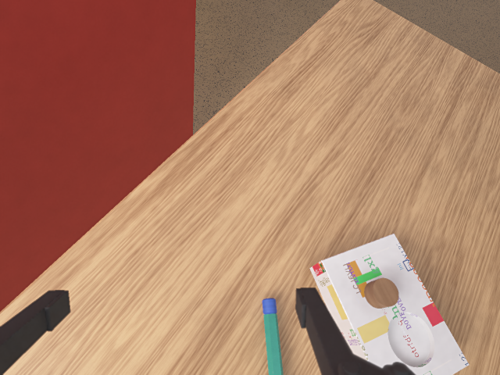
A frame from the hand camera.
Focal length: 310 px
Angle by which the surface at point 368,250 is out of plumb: 90 deg
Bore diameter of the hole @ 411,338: 3 cm
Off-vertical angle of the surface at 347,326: 1 deg
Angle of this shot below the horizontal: 61 deg
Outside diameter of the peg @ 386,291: 2 cm
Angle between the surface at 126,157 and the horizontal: 90 deg
